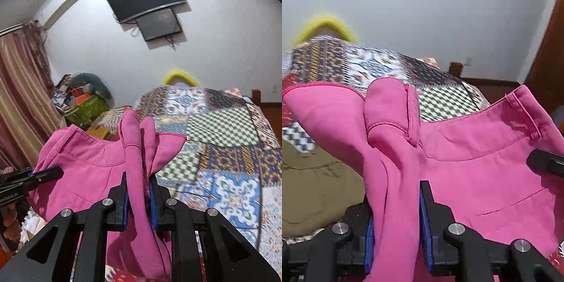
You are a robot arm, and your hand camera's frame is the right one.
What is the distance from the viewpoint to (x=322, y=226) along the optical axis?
285 millimetres

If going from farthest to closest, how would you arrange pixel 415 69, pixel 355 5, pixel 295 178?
pixel 355 5 > pixel 415 69 > pixel 295 178

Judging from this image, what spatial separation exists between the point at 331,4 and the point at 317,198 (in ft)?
4.31

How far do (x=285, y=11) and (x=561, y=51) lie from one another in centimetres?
241.0

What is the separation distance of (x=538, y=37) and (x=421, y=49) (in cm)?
140.6

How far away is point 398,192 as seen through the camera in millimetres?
106

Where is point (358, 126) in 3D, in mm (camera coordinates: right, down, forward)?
(-38, -9, 124)

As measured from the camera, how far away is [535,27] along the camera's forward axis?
1889 millimetres

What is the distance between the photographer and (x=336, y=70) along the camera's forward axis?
0.58m

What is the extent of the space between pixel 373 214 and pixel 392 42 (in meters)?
1.60

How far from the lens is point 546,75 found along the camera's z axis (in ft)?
6.48

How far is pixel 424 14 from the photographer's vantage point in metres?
1.41

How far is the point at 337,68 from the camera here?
58.9cm

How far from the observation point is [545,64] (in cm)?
196.1

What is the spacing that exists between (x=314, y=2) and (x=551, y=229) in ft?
4.98

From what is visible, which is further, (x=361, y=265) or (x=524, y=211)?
(x=524, y=211)

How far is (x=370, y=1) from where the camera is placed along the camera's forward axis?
46.88 inches

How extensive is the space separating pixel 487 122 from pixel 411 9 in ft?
4.84

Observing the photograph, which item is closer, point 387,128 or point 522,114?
point 387,128

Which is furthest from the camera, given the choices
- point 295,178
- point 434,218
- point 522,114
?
point 295,178

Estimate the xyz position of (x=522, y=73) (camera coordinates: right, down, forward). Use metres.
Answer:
(1.189, -0.777, 2.270)

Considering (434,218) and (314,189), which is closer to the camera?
(434,218)

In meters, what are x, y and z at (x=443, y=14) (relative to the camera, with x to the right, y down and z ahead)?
(0.181, -0.973, 1.468)
